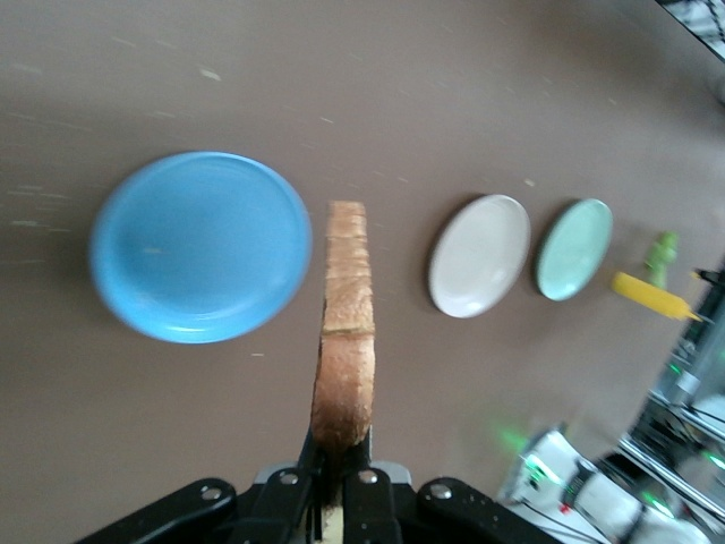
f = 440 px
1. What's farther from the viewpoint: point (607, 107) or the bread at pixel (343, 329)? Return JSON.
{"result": "point (607, 107)"}
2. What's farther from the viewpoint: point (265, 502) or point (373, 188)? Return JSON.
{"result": "point (373, 188)"}
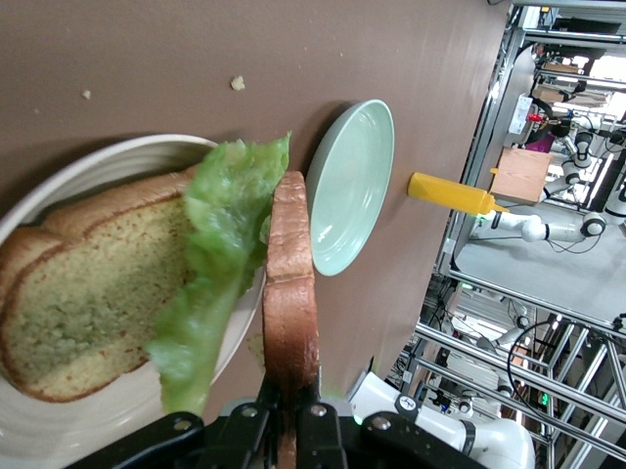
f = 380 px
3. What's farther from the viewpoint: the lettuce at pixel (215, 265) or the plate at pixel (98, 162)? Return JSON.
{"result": "lettuce"}
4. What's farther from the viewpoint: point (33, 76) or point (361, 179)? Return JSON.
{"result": "point (361, 179)"}
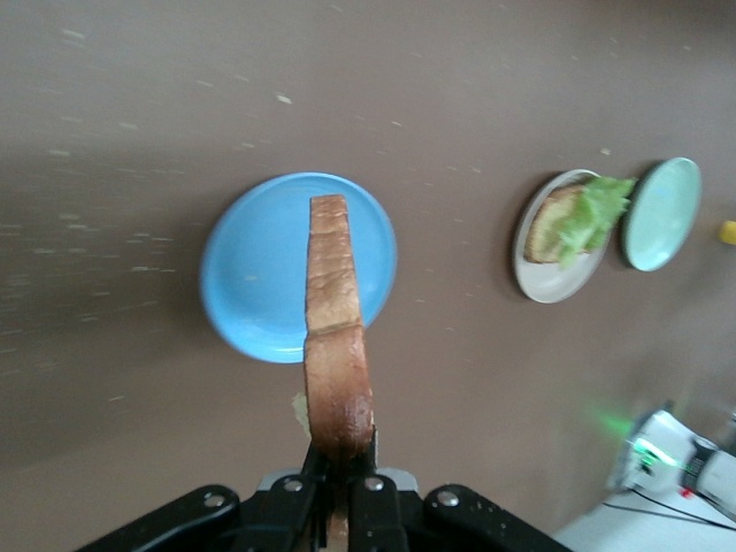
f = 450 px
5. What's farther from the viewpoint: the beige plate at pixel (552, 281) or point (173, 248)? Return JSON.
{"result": "beige plate at pixel (552, 281)"}
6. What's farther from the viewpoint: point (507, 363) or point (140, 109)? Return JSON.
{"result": "point (507, 363)"}
